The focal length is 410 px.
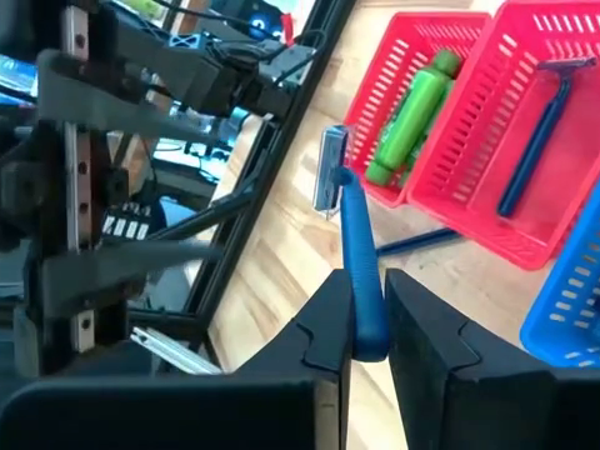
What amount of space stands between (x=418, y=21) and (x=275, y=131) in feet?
0.905

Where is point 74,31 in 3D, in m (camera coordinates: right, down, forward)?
(-0.105, -0.090, 0.199)

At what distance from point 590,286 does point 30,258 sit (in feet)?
0.932

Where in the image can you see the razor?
(358,270)

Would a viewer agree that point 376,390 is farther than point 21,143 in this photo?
Yes

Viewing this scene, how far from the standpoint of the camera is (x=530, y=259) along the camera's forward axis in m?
0.212

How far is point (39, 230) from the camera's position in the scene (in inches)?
8.08

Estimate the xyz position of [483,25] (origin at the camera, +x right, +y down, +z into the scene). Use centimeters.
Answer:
(13.3, -14.5, 28.4)

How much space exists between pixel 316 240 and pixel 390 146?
165mm

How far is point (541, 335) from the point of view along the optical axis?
0.199m

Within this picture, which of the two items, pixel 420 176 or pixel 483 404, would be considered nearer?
pixel 483 404

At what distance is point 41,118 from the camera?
0.653 feet

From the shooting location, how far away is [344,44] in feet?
1.715

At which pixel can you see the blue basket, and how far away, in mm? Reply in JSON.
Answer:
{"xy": [574, 285], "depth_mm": 199}

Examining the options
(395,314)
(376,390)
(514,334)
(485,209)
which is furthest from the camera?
(376,390)

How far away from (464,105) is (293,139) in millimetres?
315

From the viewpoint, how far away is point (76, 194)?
8.34 inches

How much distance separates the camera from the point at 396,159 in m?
0.329

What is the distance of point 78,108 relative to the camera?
198mm

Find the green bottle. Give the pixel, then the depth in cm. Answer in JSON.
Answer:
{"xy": [415, 113], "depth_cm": 31.6}

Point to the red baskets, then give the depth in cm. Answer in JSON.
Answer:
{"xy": [526, 113], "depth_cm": 28.5}
